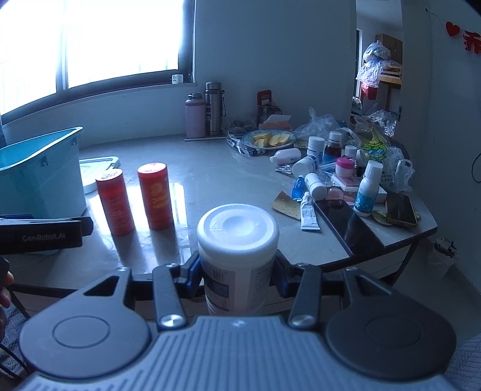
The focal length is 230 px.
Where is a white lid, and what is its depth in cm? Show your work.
Pixel: (236, 235)
Endpoints: (197, 238), (279, 231)
Apparent size = √((279 − 197)² + (238 − 231)²) = 82 px
Actual size ≈ 4.0 cm
Distance = focal length × actual size / apparent size = 230 × 4.0 / 82 = 11.2 cm
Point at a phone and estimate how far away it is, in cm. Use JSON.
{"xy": [398, 204], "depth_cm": 44.1}
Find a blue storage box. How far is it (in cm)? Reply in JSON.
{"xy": [50, 180], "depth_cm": 25.8}
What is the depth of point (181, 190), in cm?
49.5
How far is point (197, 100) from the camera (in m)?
0.815
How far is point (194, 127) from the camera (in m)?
0.863
